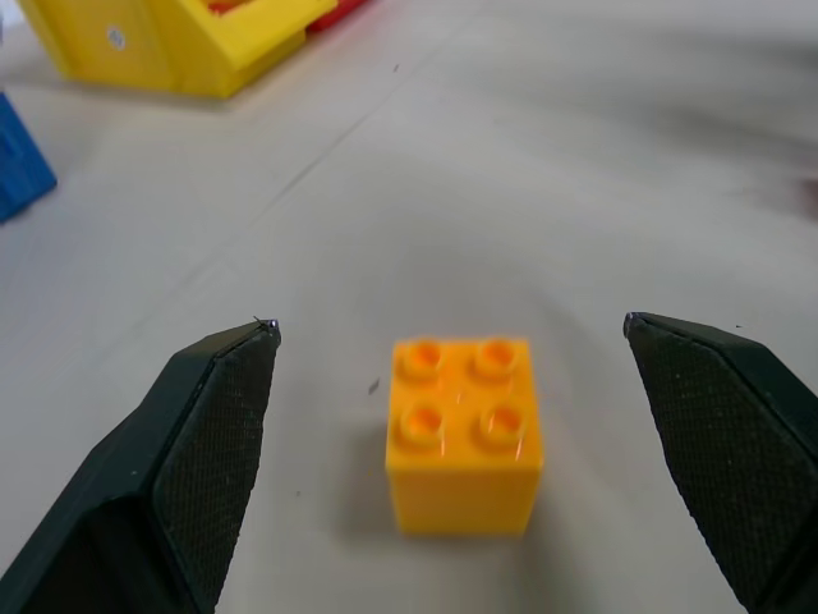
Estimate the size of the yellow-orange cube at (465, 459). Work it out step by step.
True size ≈ 4.6 cm
Opposite edges: (465, 340), (465, 534)
Size in pixels = 534 - 340 = 194 px
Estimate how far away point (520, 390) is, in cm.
10.9
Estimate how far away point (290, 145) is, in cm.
25.3
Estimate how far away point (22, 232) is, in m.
0.218
